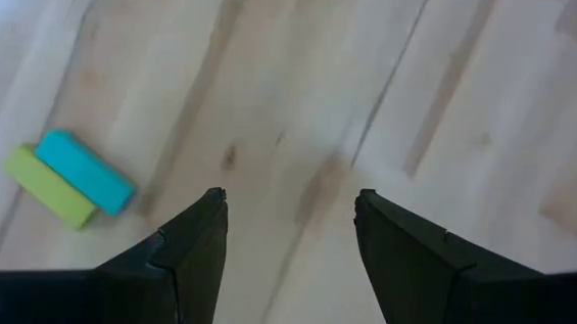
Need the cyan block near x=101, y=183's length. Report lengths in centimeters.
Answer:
Around 7.8 centimeters long.
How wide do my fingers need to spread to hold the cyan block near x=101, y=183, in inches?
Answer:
Best guess: 1.1 inches.
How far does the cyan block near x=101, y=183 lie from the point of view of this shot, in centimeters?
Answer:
Roughly 23.7 centimeters from the viewpoint.
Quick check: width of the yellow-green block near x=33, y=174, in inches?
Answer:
Around 0.9 inches, I'd say.
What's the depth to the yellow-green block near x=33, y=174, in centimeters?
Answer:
Approximately 24.1 centimeters.
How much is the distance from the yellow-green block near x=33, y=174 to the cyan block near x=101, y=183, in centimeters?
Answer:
~5.3 centimeters
